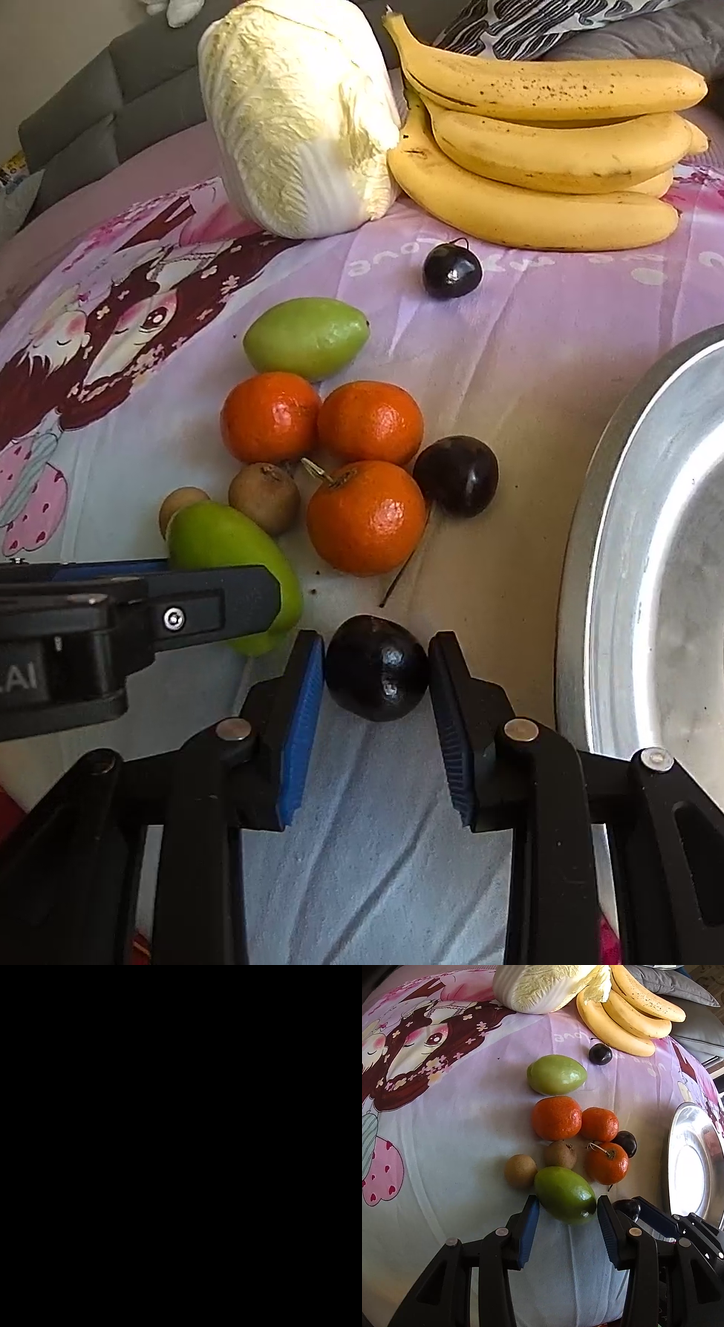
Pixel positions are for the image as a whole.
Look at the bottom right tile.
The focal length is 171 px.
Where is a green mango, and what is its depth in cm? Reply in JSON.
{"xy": [564, 1194], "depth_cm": 10.6}
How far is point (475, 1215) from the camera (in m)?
0.112
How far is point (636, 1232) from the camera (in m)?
0.076
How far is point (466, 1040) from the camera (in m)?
0.130
